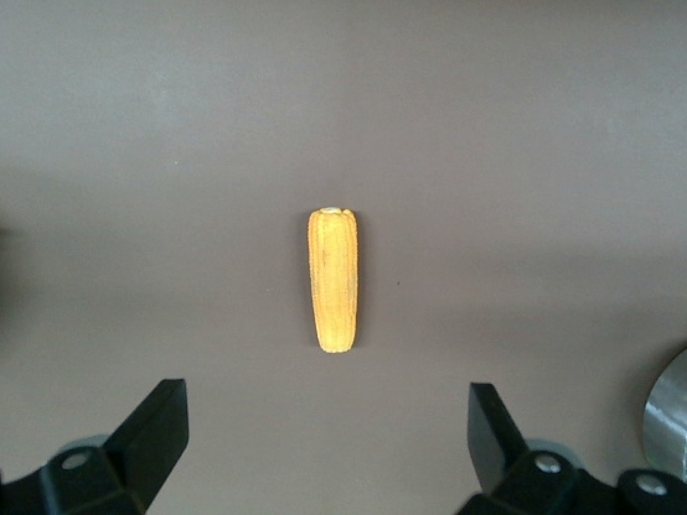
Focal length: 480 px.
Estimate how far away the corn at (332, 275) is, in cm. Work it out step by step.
Actual size ≈ 15.6 cm
Edge pixels: (332, 208), (332, 352)
Size in the image = 352 - 208 = 144 px
Depth = focal length · actual size / size in the image = 480 · 15.6 / 144 = 52.0 cm
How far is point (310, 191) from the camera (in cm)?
52.7
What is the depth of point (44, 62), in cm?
51.9
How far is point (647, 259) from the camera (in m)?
0.523
